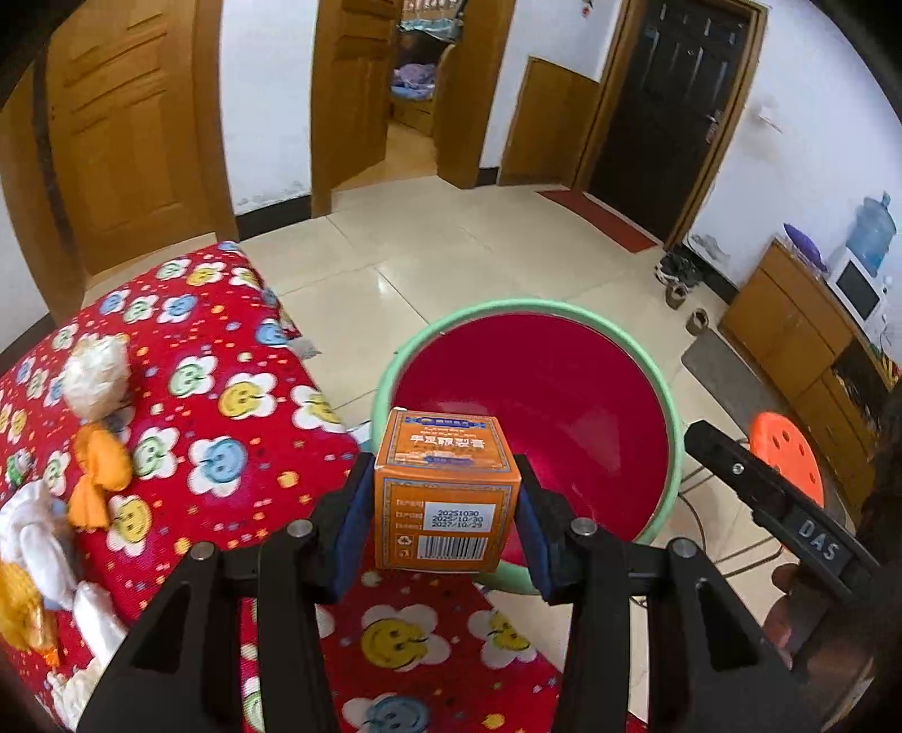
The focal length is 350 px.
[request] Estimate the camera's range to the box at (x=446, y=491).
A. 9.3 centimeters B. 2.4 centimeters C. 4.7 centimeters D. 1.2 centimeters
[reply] A.
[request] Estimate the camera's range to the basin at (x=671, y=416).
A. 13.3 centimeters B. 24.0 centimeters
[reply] B.
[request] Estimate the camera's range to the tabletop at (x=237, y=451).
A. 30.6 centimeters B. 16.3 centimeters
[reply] B.
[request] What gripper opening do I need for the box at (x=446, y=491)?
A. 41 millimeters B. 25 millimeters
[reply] A.
